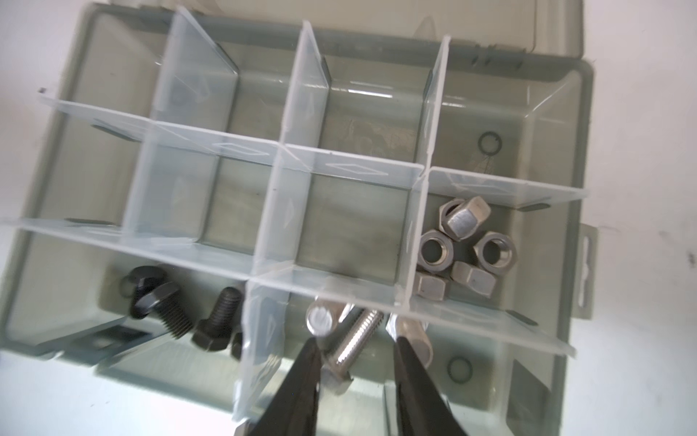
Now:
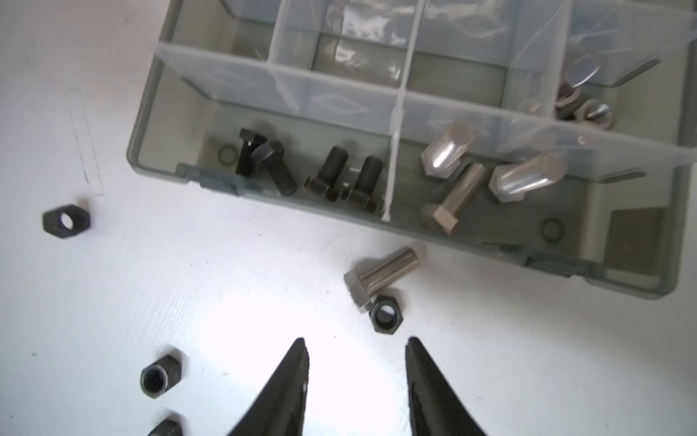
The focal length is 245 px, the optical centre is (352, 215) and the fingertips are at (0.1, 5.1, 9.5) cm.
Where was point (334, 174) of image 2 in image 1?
[224, 321]
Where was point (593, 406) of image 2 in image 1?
out of view
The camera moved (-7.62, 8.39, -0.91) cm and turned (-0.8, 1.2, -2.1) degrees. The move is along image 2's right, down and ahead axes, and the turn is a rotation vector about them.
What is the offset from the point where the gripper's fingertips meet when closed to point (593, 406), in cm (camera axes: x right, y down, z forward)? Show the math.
Match in image 1: out of view, so can't triangulate
Depth by eye ≈ 15.9 cm
Right of the camera ≈ 15.7 cm
Down from the camera ≈ 11.6 cm
Offset = (right, down, depth) − fingertips = (15.7, 11.6, 15.9) − (0.1, 5.1, 9.5) = (15.6, 6.5, 6.4) cm
Would closing now pinch that exact spot? no
